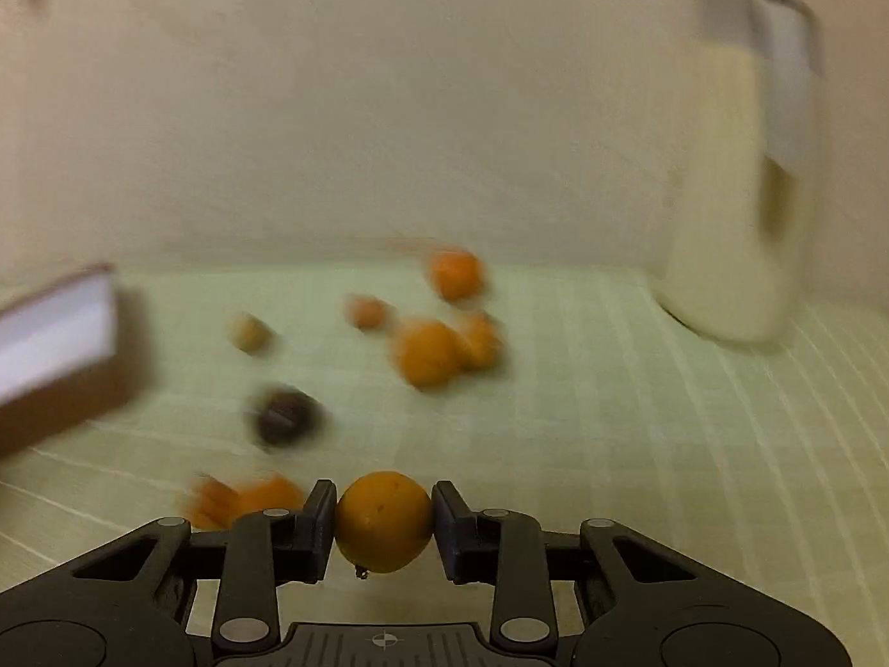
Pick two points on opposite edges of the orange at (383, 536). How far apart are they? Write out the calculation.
True size ≈ 2.8 cm
Edges: (383, 471), (383, 573)
Size in pixels = 573 - 471 = 102 px
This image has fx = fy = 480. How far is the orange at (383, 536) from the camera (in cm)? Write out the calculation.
Distance = focal length × true size / size in pixels = 480 × 2.8 / 102 = 13.2 cm
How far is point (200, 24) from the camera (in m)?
0.329
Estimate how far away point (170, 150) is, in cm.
41.4
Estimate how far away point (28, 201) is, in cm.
47.7
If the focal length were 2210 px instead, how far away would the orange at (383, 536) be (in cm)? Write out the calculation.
Distance = focal length × true size / size in pixels = 2210 × 2.8 / 102 = 60.7 cm
